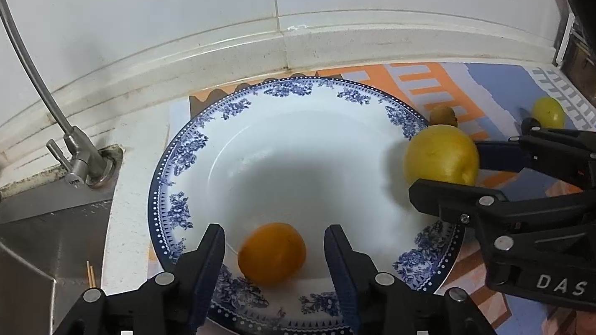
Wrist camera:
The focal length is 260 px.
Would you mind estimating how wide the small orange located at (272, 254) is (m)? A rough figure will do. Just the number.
0.03

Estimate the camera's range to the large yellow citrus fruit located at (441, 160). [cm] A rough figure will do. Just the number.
11

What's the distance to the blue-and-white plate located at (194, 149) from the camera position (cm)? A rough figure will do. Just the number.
19

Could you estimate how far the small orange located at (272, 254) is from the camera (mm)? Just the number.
116

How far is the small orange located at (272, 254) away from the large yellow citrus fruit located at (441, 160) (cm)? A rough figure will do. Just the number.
10

